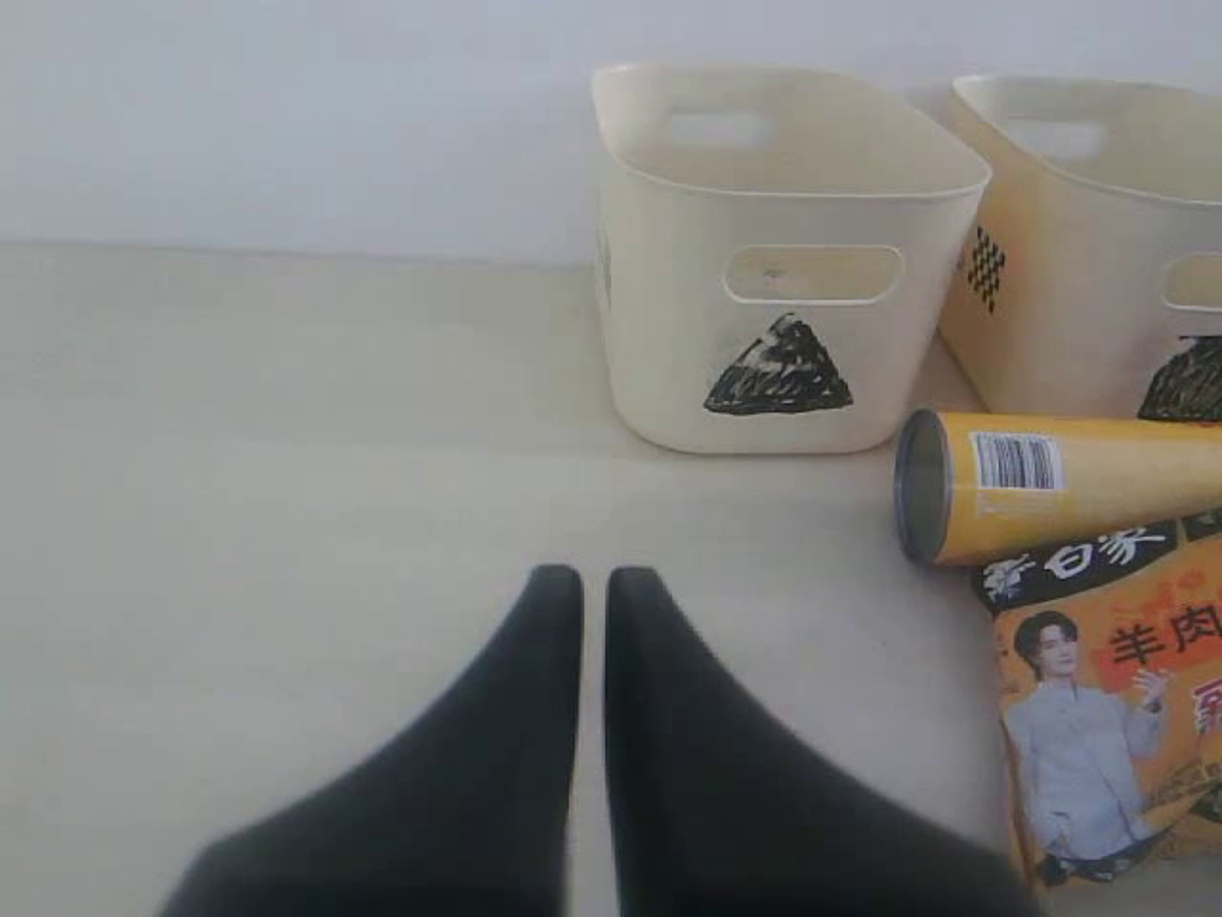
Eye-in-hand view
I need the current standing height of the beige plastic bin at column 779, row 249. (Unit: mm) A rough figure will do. 145 millimeters
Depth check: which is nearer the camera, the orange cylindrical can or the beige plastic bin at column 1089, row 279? the orange cylindrical can
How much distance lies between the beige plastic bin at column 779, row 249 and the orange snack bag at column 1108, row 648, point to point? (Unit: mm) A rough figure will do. 210 millimeters
